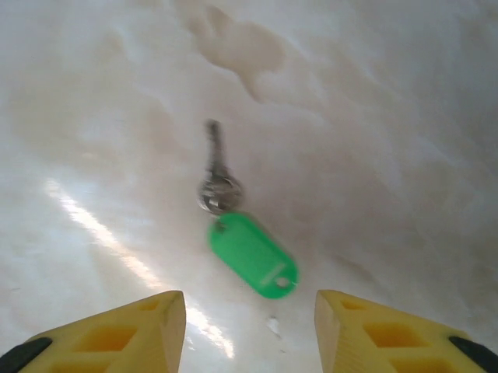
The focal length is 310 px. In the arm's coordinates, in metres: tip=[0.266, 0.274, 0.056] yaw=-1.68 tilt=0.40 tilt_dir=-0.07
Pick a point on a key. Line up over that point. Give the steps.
Key: at (247, 250)
Where the gripper would land: (251, 262)
Gap right in the picture ~ -0.002 m
Gap up in the picture ~ 0.005 m
Picture right, in the arm's axes = (cos(yaw), sin(yaw)) = (cos(-1.68), sin(-1.68)) = (-0.109, -0.994)
Picture up, in the arm's axes = (-sin(yaw), cos(yaw)) = (0.994, -0.109)
Move = gap right * picture right + gap up * picture up = -0.002 * (-0.109, -0.994) + 0.005 * (0.994, -0.109) = (0.005, 0.001) m
New position = tip + move = (0.266, 0.274) + (0.005, 0.001) = (0.271, 0.275) m
Distance to move = sqrt(0.005**2 + 0.001**2) = 0.005 m
Lined up before the move (within 0.02 m)? 0.005 < 0.02, so yes
